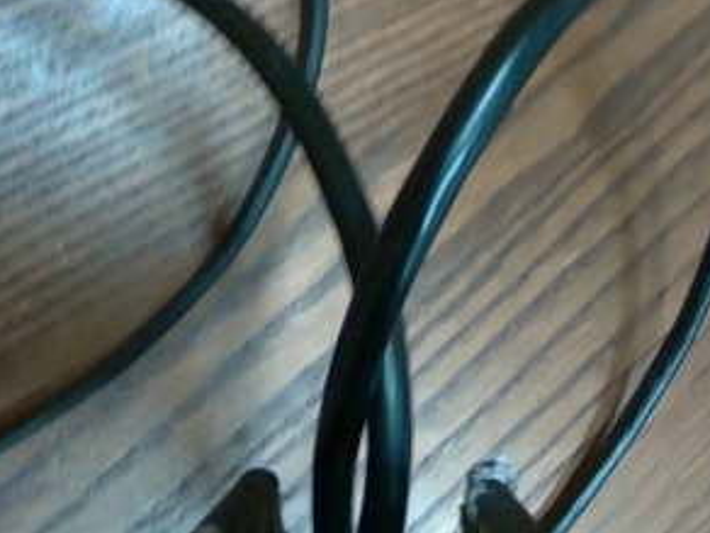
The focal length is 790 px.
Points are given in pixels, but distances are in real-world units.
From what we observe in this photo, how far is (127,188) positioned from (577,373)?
101mm

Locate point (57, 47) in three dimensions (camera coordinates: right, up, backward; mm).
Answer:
(-50, 37, -132)

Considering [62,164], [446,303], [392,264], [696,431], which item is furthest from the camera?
[696,431]

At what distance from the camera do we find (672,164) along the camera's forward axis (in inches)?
6.95

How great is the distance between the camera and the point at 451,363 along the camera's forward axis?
0.528 ft

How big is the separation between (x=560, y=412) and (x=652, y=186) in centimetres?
5.5

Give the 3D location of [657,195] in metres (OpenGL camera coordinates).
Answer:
(0.069, 0.016, -0.176)

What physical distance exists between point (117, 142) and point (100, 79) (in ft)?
0.04

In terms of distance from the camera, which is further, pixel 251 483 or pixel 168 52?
pixel 168 52

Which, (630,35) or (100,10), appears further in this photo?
(630,35)

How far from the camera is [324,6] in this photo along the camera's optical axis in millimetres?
143

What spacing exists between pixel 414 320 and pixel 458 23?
0.06m

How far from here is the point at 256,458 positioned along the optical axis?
0.488ft

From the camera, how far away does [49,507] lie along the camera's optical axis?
0.14m

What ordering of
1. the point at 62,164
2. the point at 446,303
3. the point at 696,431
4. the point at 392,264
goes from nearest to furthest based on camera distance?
the point at 392,264
the point at 62,164
the point at 446,303
the point at 696,431

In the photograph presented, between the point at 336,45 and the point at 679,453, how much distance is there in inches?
4.78

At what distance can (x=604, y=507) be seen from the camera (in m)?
0.18

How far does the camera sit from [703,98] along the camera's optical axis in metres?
0.18

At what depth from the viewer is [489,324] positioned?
0.536 ft

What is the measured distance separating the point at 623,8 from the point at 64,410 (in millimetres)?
139

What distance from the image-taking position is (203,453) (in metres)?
0.14

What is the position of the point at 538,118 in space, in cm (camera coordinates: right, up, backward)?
(3.9, 3.1, -16.4)

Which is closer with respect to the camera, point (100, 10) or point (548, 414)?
point (100, 10)
